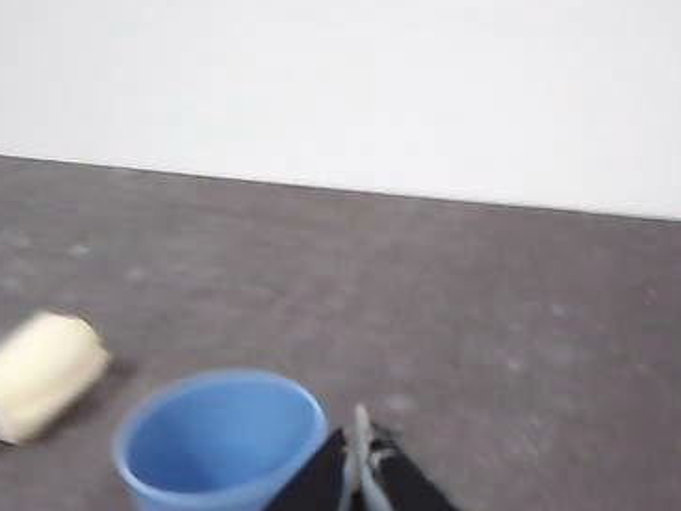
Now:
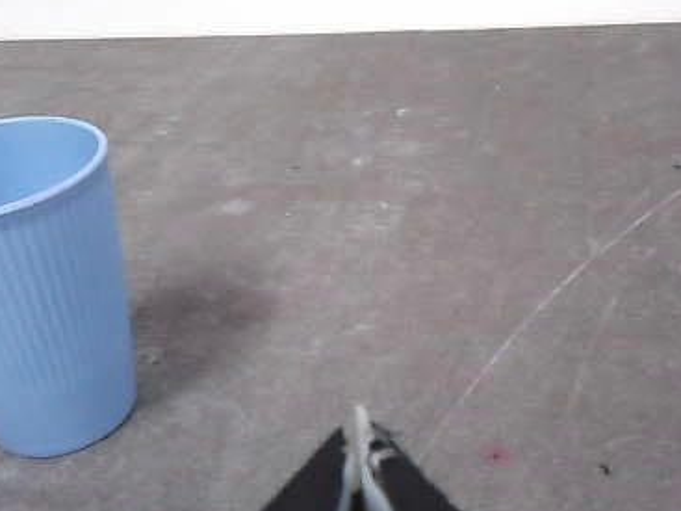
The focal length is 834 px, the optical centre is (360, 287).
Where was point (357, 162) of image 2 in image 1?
[512, 366]
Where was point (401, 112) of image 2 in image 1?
[557, 310]
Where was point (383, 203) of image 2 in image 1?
[535, 419]
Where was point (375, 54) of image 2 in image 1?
[534, 235]
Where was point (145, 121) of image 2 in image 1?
[320, 289]
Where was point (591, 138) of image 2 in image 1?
out of view
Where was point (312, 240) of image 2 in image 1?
[468, 454]
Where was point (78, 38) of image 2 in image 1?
[263, 182]
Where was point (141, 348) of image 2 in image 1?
out of view
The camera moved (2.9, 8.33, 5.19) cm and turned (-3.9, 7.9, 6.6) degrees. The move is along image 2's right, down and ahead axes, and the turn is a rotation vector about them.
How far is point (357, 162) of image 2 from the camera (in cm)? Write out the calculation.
Same point in image 1: (512, 366)
Lens distortion: small
Without the rotation = (512, 366) rotated by (3.9, -7.9, -6.6) degrees = (400, 297)
Shift in y = 297 - 162 = 135 px
Pixels from centre = 297 - 287 = 10 px
Depth = (focal length * move down - pixels from centre * move ahead) / shift = (834 * 8.33 - 10 * 5.19) / 135 = (6947.22 - 51.9) / 135 = 6895.32 / 135 = 51.1 cm
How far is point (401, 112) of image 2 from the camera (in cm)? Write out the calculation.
Same point in image 1: (557, 310)
Lens distortion: small
Without the rotation = (557, 310) rotated by (3.9, -7.9, -6.6) degrees = (437, 238)
Shift in y = 238 - 112 = 126 px
Pixels from centre = 238 - 287 = -49 px
Depth = (focal length * move down - pixels from centre * move ahead) / shift = (834 * 8.33 - (-49) * 5.19) / 126 = (6947.22 - (-254.31)) / 126 = 7201.53 / 126 = 57.2 cm
